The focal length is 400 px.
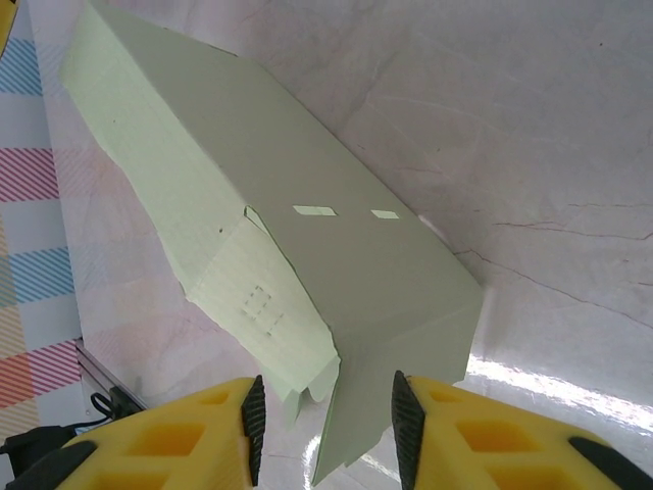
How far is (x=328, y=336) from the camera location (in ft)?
0.33

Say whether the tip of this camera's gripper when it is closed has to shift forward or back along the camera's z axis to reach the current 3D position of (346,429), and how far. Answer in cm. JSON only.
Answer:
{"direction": "forward", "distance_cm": 1.8}

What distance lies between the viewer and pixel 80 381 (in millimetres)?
765

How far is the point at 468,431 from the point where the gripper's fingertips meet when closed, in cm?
3.4

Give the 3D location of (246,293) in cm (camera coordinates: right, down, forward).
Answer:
(-2.2, 1.4, 11.5)

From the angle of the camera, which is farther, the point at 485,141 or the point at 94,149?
the point at 94,149

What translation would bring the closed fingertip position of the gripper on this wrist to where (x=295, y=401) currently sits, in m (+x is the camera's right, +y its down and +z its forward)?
(-0.020, 0.072, 0.184)

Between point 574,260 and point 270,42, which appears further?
point 270,42

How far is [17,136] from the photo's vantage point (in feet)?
2.16

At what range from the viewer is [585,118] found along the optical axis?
0.14 m

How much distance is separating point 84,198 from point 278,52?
0.45 metres

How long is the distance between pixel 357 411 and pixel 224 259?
58 mm

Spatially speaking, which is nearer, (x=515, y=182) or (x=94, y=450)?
(x=94, y=450)

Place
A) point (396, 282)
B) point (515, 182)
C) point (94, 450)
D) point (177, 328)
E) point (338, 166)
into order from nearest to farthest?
point (94, 450) < point (396, 282) < point (515, 182) < point (338, 166) < point (177, 328)

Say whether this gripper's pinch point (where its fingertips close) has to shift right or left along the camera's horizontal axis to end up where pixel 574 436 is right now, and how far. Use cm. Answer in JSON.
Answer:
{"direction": "right", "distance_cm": 3.8}

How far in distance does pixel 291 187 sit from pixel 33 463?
491mm

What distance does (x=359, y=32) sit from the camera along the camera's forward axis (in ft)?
0.64

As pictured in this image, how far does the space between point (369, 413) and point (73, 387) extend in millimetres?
836

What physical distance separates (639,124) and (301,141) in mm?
123

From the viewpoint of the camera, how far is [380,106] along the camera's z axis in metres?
0.19

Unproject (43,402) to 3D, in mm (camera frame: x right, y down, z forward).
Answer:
(-509, 286, 725)

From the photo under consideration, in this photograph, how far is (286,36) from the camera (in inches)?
9.04

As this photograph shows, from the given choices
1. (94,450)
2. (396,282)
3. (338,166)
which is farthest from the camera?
(338,166)

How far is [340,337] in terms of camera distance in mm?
98

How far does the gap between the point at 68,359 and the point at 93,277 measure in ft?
0.89

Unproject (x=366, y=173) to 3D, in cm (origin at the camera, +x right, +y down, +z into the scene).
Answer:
(2.2, -3.6, 19.7)

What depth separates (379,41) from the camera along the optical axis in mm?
187
